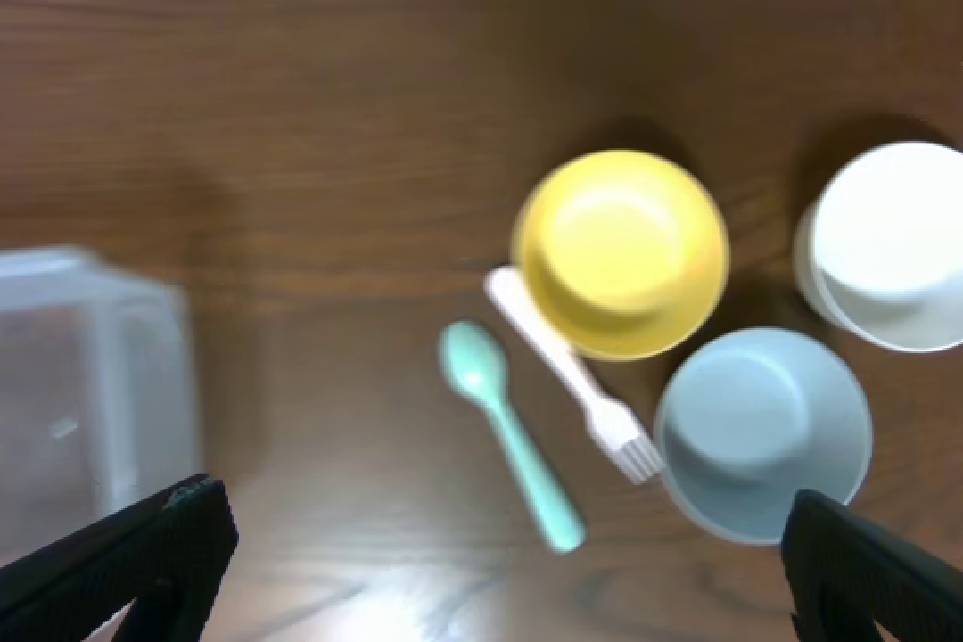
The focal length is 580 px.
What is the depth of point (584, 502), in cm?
36.5
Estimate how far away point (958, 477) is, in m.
0.362
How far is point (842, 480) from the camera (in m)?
0.340
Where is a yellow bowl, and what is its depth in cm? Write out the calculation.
Position in the image: (621, 252)
Edges: (577, 160), (673, 345)
Size in the image = sqrt((673 - 577)^2 + (345 - 160)^2) = 208 px
Physical size: about 12.2 cm
Distance = focal length * physical size / size in the image = 580 * 12.2 / 208 = 34.0 cm
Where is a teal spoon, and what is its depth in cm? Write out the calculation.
Position in the image: (475, 366)
Edges: (453, 323), (567, 551)
Size in the image = sqrt((567 - 453)^2 + (551 - 323)^2) = 255 px
Physical size: about 15.9 cm
Distance = focal length * physical size / size in the image = 580 * 15.9 / 255 = 36.2 cm
